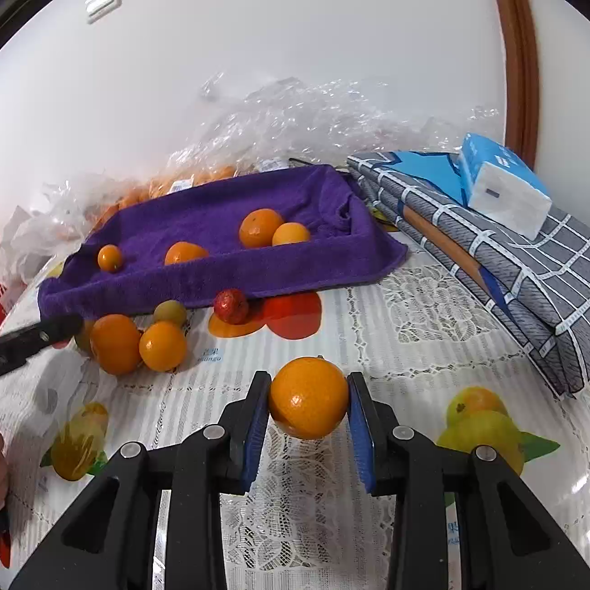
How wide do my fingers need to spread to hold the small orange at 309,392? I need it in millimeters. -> 31 mm.
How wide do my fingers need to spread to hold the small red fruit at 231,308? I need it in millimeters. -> 25 mm.
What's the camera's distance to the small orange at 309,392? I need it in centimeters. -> 10.0 cm.
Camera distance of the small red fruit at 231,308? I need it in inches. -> 7.3 in.
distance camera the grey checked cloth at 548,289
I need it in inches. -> 5.2 in.
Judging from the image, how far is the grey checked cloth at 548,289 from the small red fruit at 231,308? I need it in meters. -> 0.216 m.
